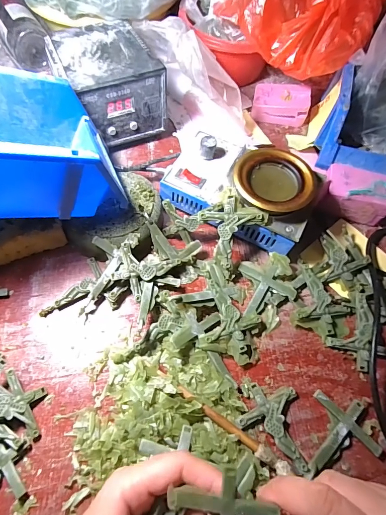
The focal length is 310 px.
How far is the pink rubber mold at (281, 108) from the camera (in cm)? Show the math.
Edge pixels: (252, 105), (311, 105)
Physical size: about 8.0 cm
Size in pixels = 311 - 252 = 59 px
Distance = focal length * physical size / size in pixels = 310 * 8.0 / 59 = 42.0 cm
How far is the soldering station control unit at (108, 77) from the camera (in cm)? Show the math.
Edge pixels: (87, 25), (152, 137)
Physical size: about 16.1 cm
Size in pixels = sqrt((152 - 87)^2 + (137 - 25)^2) = 129 px
Distance = focal length * physical size / size in pixels = 310 * 16.1 / 129 = 38.7 cm
